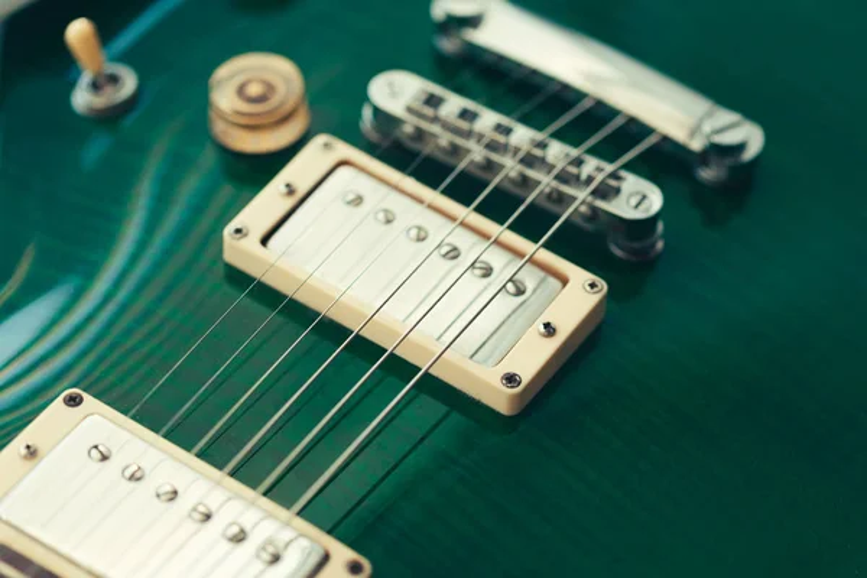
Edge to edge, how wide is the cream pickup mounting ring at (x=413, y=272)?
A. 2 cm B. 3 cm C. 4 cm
C.
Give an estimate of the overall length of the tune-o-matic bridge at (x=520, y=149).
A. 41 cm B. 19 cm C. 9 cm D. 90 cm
C.
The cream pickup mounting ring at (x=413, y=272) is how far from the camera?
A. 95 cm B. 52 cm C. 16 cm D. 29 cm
B.
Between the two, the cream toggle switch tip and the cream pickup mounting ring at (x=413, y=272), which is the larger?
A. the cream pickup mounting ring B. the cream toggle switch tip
A.
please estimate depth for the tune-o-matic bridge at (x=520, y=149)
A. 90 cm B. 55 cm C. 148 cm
B.
